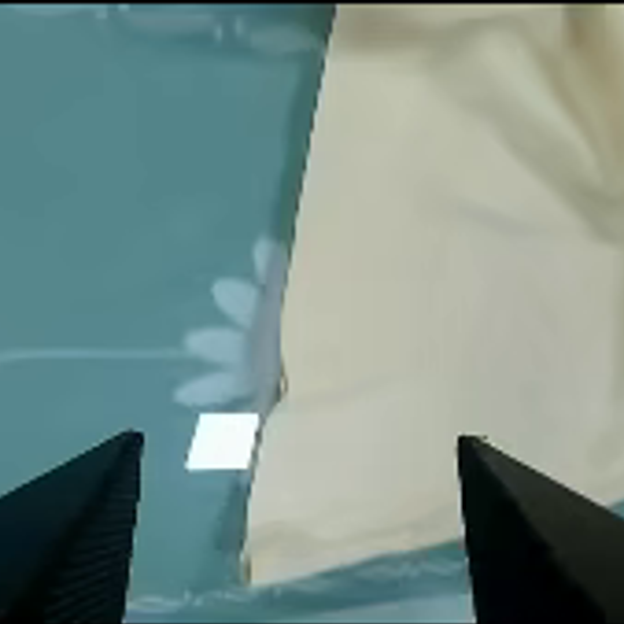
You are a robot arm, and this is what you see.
Estimate how far from the lens the surface at column 415, row 507 is.
1) 27 inches
2) 14 inches
Answer: 2) 14 inches
The surface at column 297, row 463 is how far from the camera?
1) 4 inches
2) 13 inches
3) 8 inches
Answer: 2) 13 inches
Has the surface at column 607, row 459 got more than 10 inches of space between it and the camera?
1) Yes
2) No
Answer: 1) Yes
Please tell me whether the surface at column 312, row 478 or the surface at column 57, row 437 is farther from the camera.
1) the surface at column 312, row 478
2) the surface at column 57, row 437
Answer: 1) the surface at column 312, row 478
